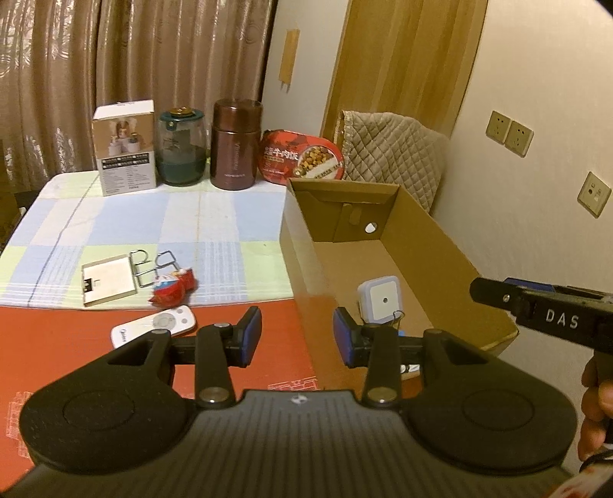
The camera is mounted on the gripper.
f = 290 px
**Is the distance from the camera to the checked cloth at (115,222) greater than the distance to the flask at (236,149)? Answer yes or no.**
no

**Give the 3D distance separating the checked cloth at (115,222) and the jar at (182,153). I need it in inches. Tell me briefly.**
Around 8.1 inches, point to point.

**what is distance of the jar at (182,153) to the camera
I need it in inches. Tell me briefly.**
Roughly 22.2 inches from the viewpoint.

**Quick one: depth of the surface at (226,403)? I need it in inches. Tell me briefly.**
Close to 2.3 inches.

